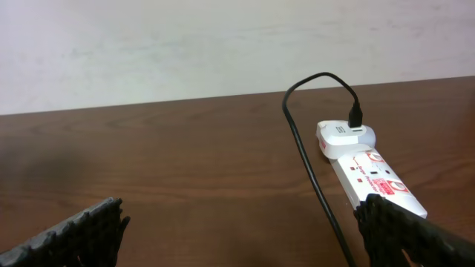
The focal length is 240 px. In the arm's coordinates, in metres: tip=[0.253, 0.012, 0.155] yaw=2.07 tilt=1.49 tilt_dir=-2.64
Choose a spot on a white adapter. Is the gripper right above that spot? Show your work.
White adapter: at (367, 175)
Spot straight below the gripper: below the picture
Offset right in the picture ≈ 0.151 m
Offset up in the picture ≈ 0.172 m
Picture right, in the arm's axes = (cos(yaw), sin(yaw)) = (cos(2.07), sin(2.07)) = (-0.479, 0.878)
Picture up, in the arm's axes = (-sin(yaw), cos(yaw)) = (-0.878, -0.479)
Move = offset right × picture right + offset up × picture up = 0.151 × (-0.479, 0.878) + 0.172 × (-0.878, -0.479) = (-0.223, 0.050) m
Goal = tip + move = (0.253, 0.012) + (-0.223, 0.050) = (0.030, 0.062) m
Distance to move = √((-0.223)² + 0.050²) = 0.229 m
Lined up (within 0.02 m)? 0.229 ≥ 0.02, so no
